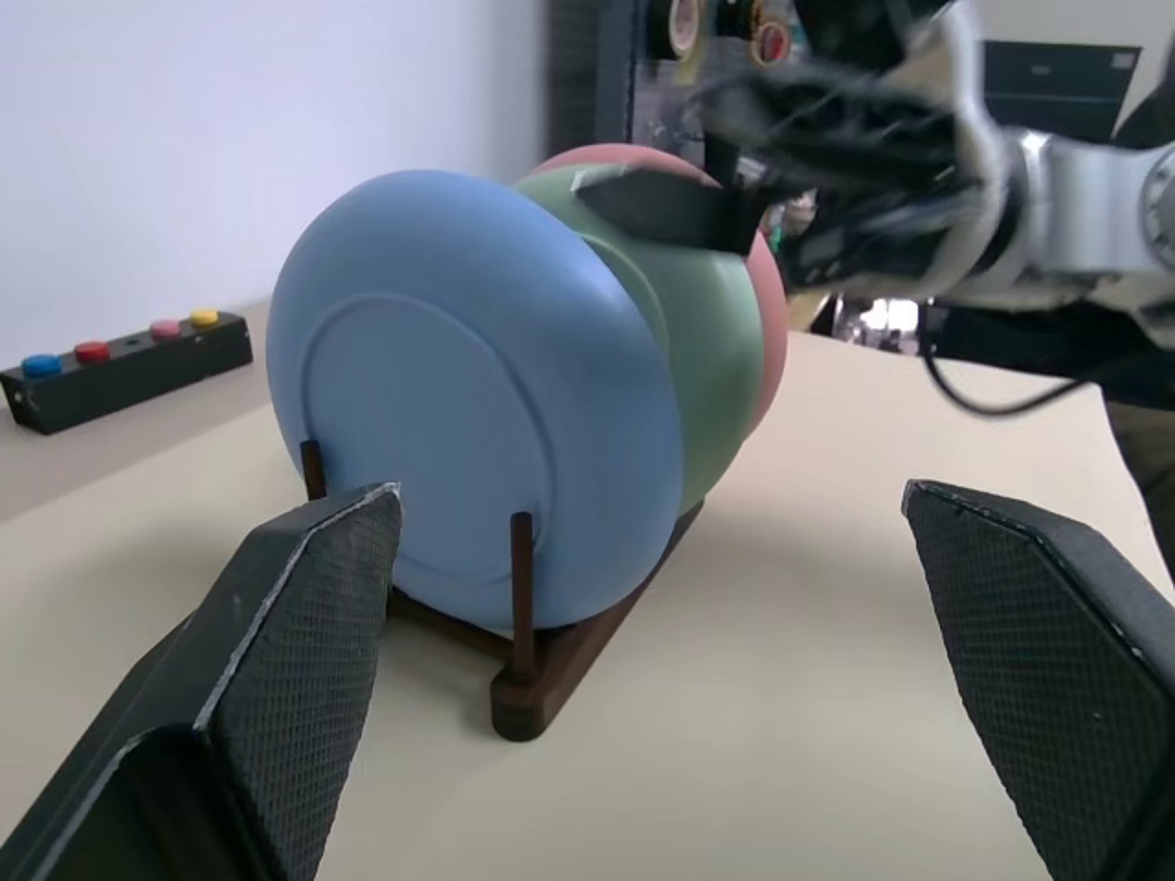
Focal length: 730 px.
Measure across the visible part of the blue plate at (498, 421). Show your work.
Actual span ≈ 17.3 cm
Edges: (325, 211), (634, 586)
Span in the image = √((634 - 325)² + (586 - 211)²) = 486 px
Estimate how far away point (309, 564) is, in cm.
7.3
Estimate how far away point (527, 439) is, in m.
0.24
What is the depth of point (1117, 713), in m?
0.06
